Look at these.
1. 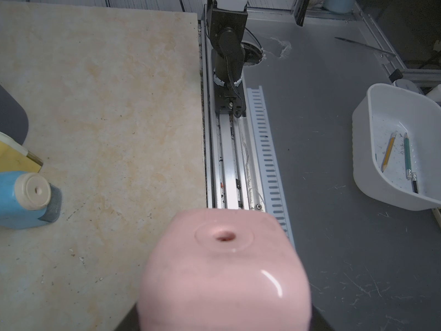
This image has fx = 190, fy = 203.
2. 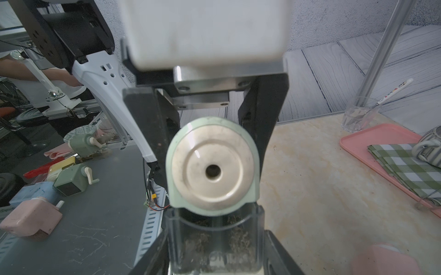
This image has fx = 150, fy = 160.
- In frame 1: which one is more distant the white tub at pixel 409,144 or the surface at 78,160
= white tub at pixel 409,144
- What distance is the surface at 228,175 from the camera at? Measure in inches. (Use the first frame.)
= 12.7
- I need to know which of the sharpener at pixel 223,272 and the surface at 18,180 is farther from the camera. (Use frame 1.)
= surface at 18,180
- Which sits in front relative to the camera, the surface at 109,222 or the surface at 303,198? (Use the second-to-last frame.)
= surface at 109,222
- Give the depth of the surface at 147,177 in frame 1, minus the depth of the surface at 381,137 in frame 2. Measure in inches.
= -6.7
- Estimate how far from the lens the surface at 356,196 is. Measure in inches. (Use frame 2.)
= 14.2
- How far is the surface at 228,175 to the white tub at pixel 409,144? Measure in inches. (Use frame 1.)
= 14.7
